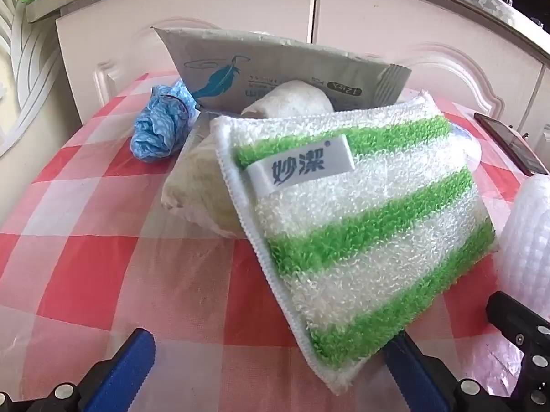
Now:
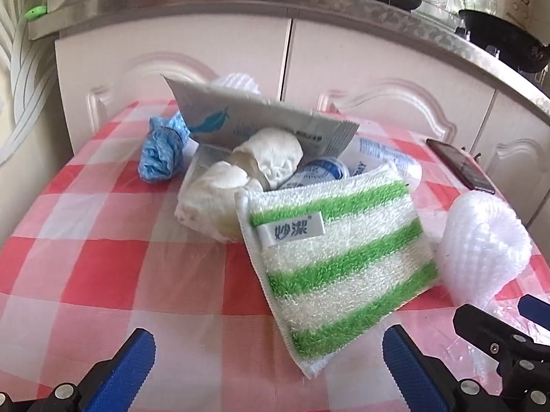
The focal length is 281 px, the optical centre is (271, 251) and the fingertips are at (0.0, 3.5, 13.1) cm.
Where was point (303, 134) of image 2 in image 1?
[336, 87]
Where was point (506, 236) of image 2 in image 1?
out of view
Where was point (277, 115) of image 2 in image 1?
[301, 61]
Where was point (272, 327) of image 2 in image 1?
[288, 352]
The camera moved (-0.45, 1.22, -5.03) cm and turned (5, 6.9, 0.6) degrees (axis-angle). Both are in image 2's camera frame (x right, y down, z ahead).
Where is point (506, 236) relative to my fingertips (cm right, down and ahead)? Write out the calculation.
Match in image 1: out of view, so can't triangulate
Estimated depth ≈ 15.3 cm
Right of the camera ≈ 17.4 cm
Down from the camera ≈ -1.1 cm
From the fingertips = (right, down, depth) - fingertips = (17.4, -1.1, 15.3) - (0.0, 3.5, 13.1) = (17.4, -4.6, 2.2) cm
Would the fingertips close on that exact spot? no
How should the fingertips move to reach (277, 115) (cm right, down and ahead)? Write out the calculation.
Match in image 1: (301, 61)
Lens distortion: too large to triangulate
Estimated depth ≈ 17.9 cm
Right of the camera ≈ 0.4 cm
Down from the camera ≈ -9.4 cm
From the fingertips = (right, down, depth) - fingertips = (0.4, -9.4, 17.9) - (0.0, 3.5, 13.1) = (0.4, -12.9, 4.8) cm
Would the fingertips close on that exact spot? no
